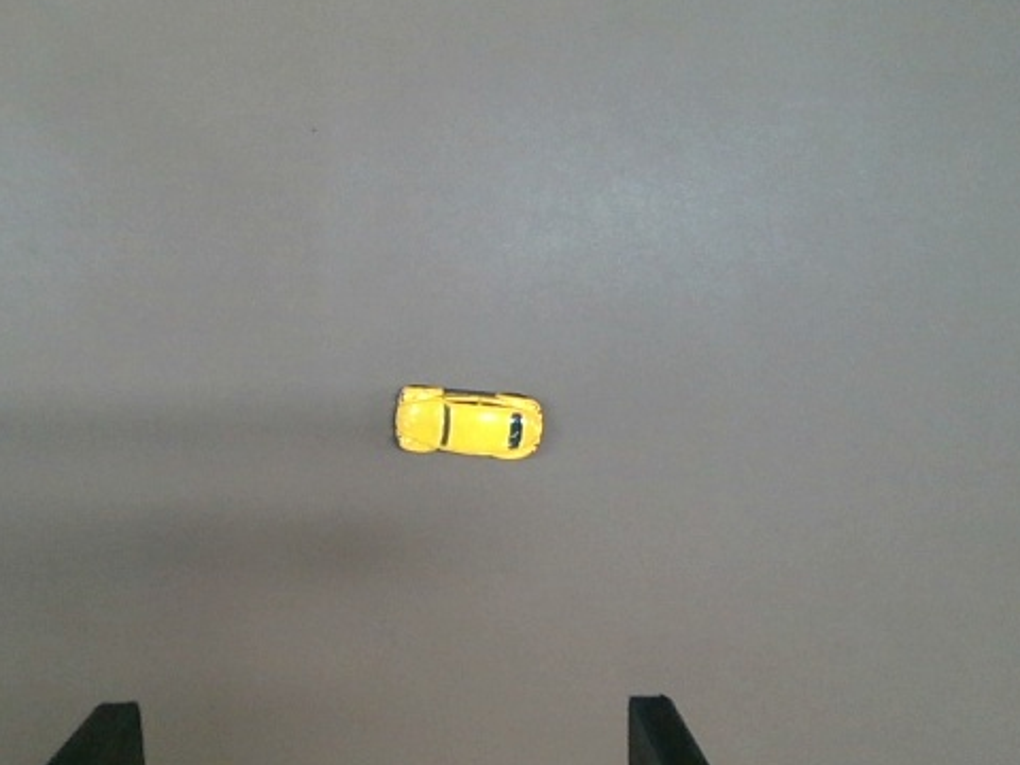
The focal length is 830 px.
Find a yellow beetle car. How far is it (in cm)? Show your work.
Position in the image: (477, 423)
Edges: (395, 417), (543, 428)
Apparent span = √((543 - 395)² + (428 - 417)²) = 148 px
Real span ≈ 10.4 cm
Depth = focal length · real span / apparent span = 830 · 10.4 / 148 = 58.3 cm
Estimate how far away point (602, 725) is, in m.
0.641
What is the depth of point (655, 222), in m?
0.589
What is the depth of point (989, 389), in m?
0.593
